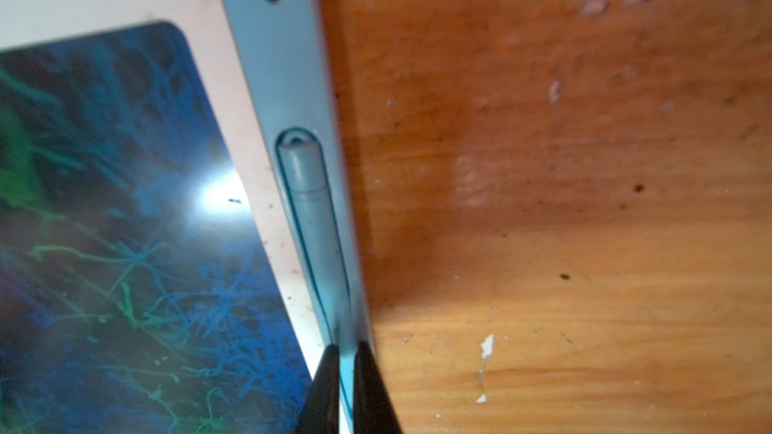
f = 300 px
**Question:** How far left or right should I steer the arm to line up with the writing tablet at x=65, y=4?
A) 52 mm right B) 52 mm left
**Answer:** B

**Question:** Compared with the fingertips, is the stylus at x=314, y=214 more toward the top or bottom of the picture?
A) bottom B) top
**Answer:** B

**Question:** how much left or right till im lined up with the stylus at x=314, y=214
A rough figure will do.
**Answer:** 10 mm left

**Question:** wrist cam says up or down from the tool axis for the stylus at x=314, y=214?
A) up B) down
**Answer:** A

